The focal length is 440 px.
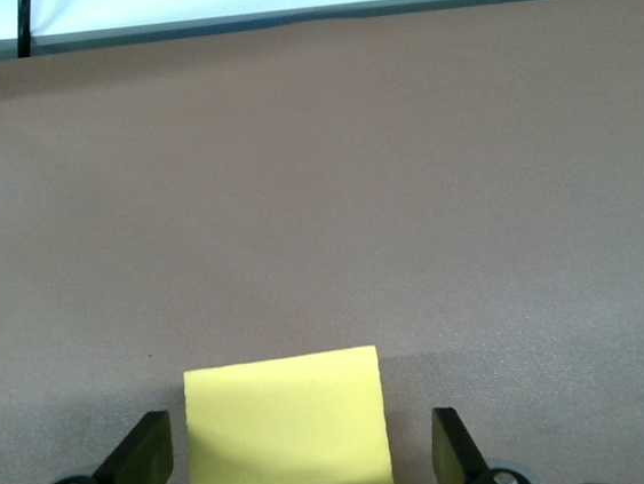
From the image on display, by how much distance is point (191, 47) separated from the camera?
0.873 ft

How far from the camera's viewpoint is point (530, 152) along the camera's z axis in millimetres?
230

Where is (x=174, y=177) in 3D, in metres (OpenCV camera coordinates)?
(-0.079, -0.034, 0.238)

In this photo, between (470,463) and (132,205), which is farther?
(132,205)

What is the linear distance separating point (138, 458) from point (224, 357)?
3.27 inches

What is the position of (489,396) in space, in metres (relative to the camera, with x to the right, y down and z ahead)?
(0.074, 0.069, 0.192)

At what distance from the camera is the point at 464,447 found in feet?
0.387

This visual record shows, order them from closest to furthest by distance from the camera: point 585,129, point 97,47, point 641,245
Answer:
point 641,245, point 585,129, point 97,47

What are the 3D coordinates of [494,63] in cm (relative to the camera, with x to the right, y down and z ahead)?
(9.8, -10.1, 25.0)

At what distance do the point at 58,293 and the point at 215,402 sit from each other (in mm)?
129

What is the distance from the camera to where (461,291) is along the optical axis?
208mm

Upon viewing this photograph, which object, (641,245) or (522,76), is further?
(522,76)

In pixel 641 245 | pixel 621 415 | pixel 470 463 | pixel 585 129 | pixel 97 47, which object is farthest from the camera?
pixel 97 47

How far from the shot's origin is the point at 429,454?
18.5cm

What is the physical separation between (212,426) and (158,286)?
0.100 m

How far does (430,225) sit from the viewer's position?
220 mm

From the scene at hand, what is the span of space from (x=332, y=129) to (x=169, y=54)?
0.360 feet

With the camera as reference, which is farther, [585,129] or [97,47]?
[97,47]

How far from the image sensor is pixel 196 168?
239 millimetres

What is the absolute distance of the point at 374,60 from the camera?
0.256 m

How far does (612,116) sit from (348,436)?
0.721 feet

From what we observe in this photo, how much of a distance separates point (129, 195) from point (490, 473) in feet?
0.691

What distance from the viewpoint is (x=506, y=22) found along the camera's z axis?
25.9 centimetres
